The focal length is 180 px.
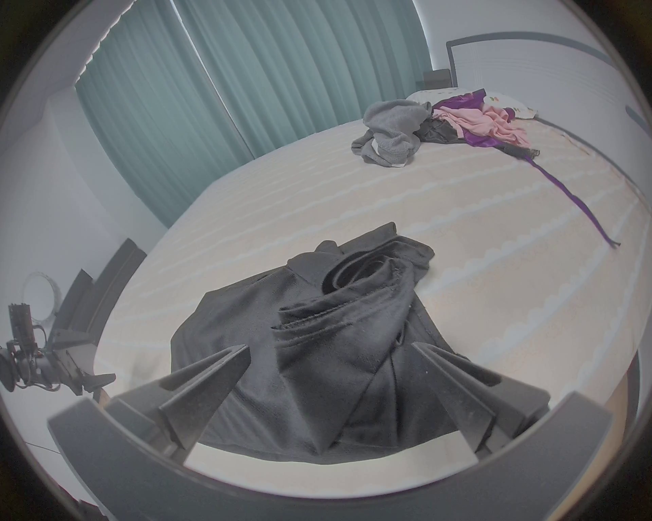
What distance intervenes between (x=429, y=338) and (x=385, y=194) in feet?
0.74

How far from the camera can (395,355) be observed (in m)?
0.11

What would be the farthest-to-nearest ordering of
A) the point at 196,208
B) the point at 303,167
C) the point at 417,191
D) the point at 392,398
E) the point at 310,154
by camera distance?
the point at 196,208 > the point at 310,154 > the point at 303,167 > the point at 417,191 > the point at 392,398

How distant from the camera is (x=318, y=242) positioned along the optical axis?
24.5 centimetres

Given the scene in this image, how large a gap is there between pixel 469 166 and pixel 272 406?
452 millimetres

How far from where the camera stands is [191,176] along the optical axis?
1445 mm

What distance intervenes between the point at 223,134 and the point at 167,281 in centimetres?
151.8

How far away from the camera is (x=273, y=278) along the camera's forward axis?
19.7 cm

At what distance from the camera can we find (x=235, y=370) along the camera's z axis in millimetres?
75

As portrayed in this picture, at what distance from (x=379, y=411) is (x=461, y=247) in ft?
0.57

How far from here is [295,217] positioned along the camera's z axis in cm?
31.4

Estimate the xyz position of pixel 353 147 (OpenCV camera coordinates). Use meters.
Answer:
(0.079, -0.324, 0.449)

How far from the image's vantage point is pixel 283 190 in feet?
1.41

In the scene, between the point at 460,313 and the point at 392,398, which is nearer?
the point at 392,398

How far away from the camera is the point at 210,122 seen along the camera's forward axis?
109.9 cm

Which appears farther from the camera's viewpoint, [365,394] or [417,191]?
[417,191]

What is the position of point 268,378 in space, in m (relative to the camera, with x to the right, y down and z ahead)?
(-0.047, 0.096, 0.124)

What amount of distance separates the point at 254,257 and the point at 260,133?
1.51 metres

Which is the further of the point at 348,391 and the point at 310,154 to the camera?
the point at 310,154

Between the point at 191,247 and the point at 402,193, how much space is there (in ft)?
1.76

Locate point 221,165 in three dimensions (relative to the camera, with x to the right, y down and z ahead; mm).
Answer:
(-1003, -923, 1413)

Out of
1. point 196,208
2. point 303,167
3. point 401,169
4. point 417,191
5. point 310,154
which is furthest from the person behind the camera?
point 196,208

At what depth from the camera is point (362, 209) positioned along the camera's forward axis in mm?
262
